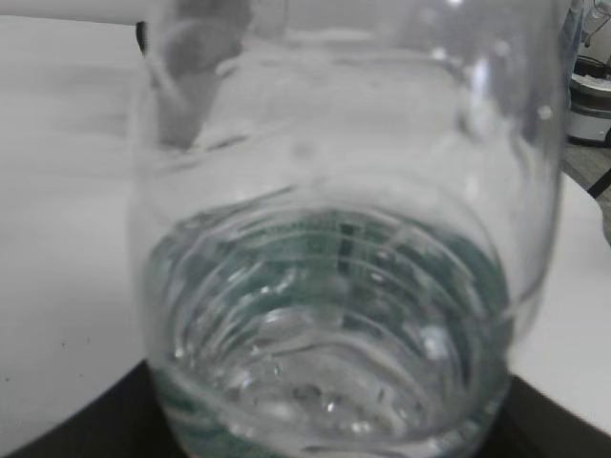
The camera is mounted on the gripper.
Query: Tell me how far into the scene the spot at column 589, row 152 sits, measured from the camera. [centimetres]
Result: Around 206.6 centimetres.
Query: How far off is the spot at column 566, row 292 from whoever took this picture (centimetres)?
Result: Around 23.0 centimetres.
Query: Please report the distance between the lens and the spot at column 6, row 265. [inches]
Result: Around 8.1 inches.
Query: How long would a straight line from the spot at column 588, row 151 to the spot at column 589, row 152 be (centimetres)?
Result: Around 0.6 centimetres.
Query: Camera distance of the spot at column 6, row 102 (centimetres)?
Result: Around 35.1 centimetres.
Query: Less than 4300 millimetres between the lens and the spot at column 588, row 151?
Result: Yes.
